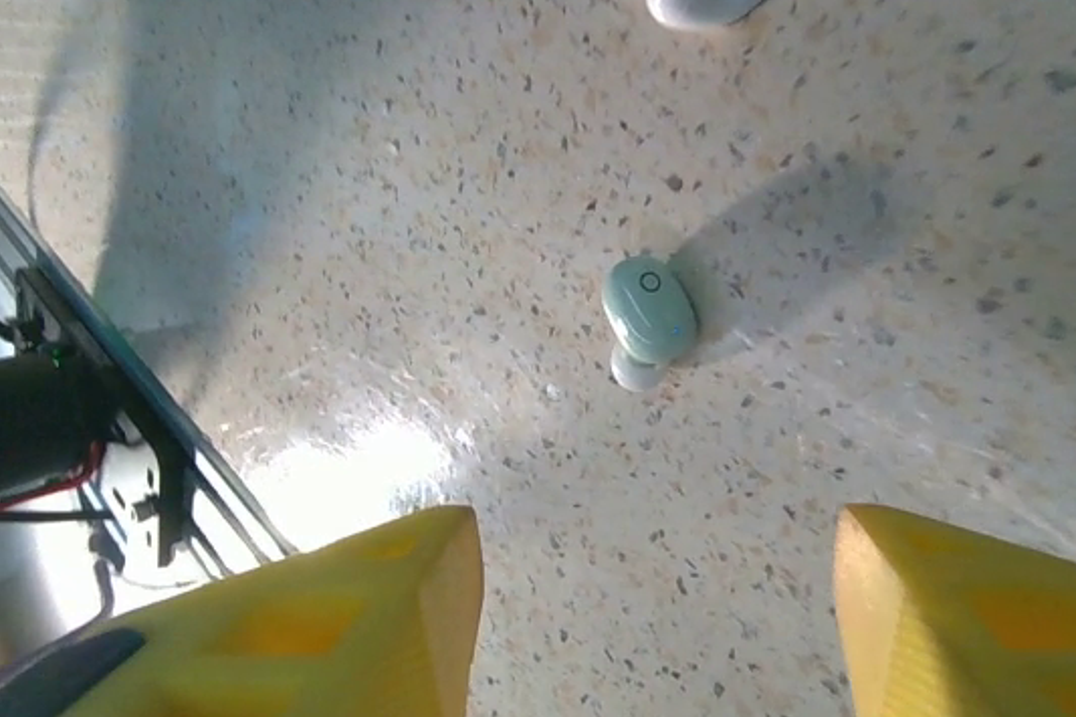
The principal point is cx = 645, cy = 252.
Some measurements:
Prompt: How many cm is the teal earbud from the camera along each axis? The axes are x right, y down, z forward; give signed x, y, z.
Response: (0.1, 1.1, 15.0)

